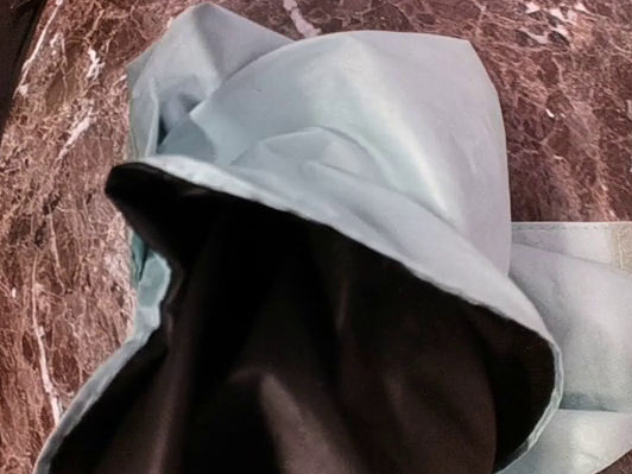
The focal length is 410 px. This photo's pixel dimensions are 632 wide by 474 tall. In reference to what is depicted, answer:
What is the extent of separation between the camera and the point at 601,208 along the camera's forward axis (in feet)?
0.359

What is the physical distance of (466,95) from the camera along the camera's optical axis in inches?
4.31

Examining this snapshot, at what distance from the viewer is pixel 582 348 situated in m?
0.096

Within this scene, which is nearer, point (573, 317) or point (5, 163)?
point (573, 317)

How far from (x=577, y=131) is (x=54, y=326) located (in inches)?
8.78

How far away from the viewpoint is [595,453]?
83mm

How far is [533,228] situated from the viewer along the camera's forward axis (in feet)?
0.373

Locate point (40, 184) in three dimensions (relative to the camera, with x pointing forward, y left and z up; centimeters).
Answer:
(17.9, 14.4, 2.8)

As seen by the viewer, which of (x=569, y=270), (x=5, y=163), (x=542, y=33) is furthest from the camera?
(x=5, y=163)

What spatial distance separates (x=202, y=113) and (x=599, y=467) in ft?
0.528

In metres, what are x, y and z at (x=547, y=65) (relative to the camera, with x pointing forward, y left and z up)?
(0.126, -0.087, 0.063)

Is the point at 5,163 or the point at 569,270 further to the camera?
the point at 5,163

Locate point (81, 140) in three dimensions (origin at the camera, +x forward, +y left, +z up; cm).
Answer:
(17.7, 11.7, 4.9)

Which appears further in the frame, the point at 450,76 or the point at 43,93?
the point at 43,93

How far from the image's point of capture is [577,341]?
0.097m

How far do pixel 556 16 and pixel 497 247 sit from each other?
111 mm

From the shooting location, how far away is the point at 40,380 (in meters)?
0.147

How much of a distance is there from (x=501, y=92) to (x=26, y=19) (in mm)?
354

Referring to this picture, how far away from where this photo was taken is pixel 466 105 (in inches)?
4.24

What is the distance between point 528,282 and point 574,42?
100mm

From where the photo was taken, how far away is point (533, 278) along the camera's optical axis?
106 mm

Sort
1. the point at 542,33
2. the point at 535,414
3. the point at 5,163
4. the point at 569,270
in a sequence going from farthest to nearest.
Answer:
the point at 5,163, the point at 542,33, the point at 569,270, the point at 535,414

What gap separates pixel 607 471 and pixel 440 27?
166mm
